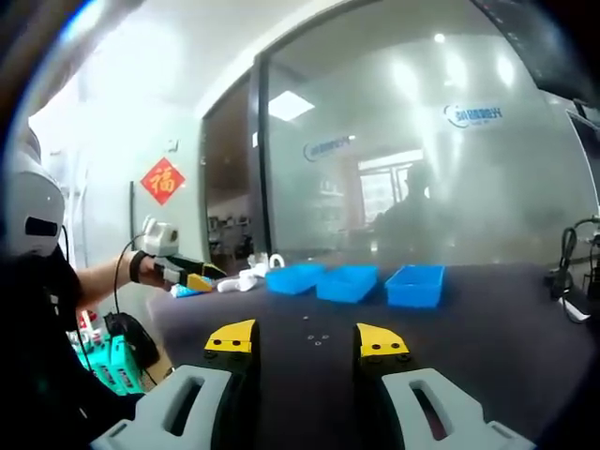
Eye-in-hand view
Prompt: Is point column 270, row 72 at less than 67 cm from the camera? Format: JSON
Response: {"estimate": false}

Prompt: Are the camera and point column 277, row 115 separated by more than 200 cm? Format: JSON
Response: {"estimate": false}

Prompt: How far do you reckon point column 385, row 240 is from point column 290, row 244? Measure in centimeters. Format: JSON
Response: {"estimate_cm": 49.9}

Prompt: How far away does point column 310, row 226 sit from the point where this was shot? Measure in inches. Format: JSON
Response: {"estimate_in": 36.1}

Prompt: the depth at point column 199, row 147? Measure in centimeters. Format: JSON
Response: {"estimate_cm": 165.2}

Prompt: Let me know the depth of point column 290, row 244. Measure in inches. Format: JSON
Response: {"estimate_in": 40.0}

